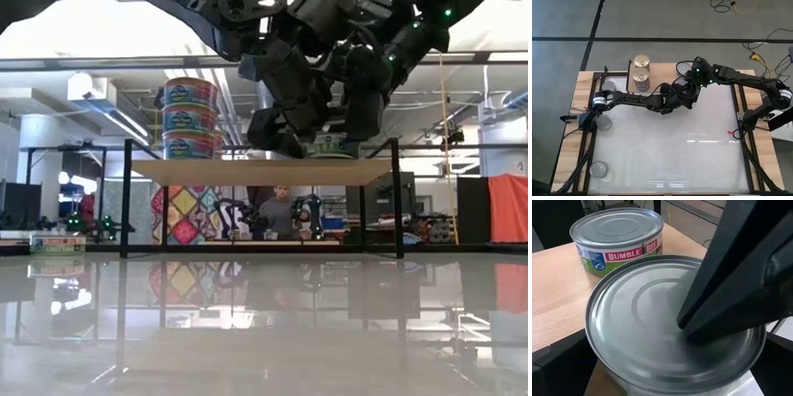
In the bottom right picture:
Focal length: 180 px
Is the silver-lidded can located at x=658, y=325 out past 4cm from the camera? yes
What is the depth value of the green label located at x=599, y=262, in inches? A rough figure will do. ~6in
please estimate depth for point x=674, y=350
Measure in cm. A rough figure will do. ~8cm
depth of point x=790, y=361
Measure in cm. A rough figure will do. ~7cm
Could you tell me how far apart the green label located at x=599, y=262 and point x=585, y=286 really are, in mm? ~25mm
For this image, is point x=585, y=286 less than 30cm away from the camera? yes
